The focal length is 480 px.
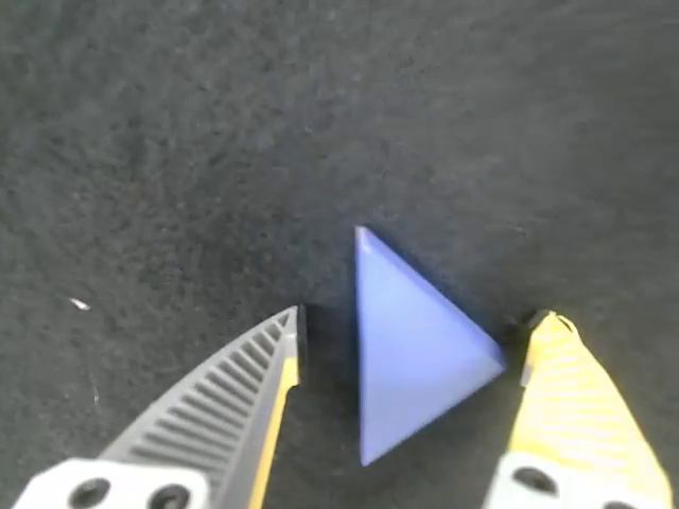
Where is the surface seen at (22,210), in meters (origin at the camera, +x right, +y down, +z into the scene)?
(-0.065, -0.008, 0.103)

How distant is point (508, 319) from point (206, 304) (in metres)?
0.07

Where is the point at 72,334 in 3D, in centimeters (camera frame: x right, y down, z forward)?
(-6.1, 2.1, 11.6)

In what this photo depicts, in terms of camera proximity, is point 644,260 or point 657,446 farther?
point 657,446

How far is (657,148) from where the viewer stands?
0.307ft

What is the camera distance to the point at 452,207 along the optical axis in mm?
101

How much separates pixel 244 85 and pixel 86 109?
3.1 centimetres

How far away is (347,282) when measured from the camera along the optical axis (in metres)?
0.11

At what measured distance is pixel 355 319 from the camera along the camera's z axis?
0.12 meters

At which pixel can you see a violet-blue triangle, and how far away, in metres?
(414, 349), 0.115 metres

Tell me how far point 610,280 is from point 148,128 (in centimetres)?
10.3

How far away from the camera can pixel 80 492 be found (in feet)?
0.23

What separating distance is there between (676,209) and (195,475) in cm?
10.3

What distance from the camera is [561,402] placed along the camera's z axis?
91 millimetres

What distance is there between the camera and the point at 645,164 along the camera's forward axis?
3.75 inches

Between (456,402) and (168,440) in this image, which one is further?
(456,402)

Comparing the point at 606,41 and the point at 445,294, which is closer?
the point at 606,41

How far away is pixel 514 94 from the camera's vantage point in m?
0.09
